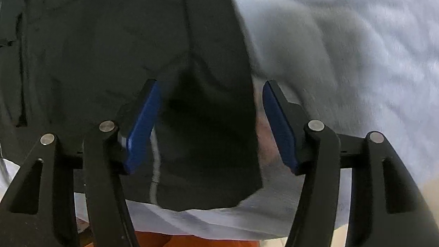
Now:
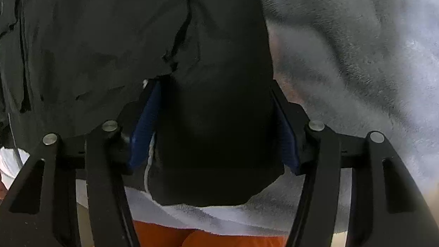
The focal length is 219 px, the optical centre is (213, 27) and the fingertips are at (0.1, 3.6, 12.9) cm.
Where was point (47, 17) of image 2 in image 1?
[57, 48]
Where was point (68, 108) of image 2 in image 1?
[73, 129]
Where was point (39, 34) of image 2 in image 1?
[46, 60]
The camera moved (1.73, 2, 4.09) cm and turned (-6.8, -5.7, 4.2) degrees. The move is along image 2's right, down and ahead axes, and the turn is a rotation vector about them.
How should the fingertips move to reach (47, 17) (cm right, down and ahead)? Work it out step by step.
Match in image 1: (57, 48)
Lens distortion: too large to triangulate
Depth ~ 19.0 cm
Right of the camera ~ -18.2 cm
Down from the camera ~ -1.2 cm
From the fingertips = (right, down, depth) - fingertips = (-18.2, -1.2, 19.0) - (0.1, 3.6, 12.9) = (-18.3, -4.8, 6.1) cm
Would the fingertips close on that exact spot? no
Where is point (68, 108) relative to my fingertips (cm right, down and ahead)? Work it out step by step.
Match in image 1: (73, 129)
Lens distortion: large, but it mostly cancels out here
Without the rotation = (73, 129) rotated by (6.8, 5.7, -4.2) degrees = (114, 103)
Disparity in x = 114 - 68 = 46 px
Pixels from centre = 114 - 213 = -99 px
Depth = (focal length * move right - pixels from centre * move ahead) / disparity = (219 * 1.73 - (-99) * 4.09) / 46 = (378.87 - (-404.91)) / 46 = 783.78 / 46 = 17.0 cm
Right of the camera ~ -14.2 cm
Down from the camera ~ 8.0 cm
From the fingertips = (right, down, depth) - fingertips = (-14.2, 8.0, 17.0) - (0.1, 3.6, 12.9) = (-14.3, 4.4, 4.1) cm
Would the fingertips close on that exact spot? no
